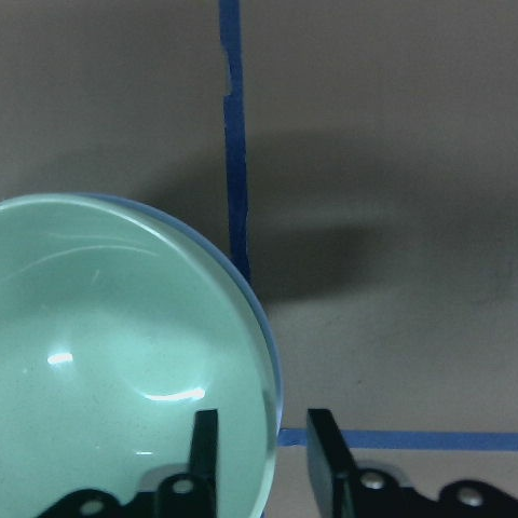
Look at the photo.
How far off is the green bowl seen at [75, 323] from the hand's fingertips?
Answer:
12.4 centimetres
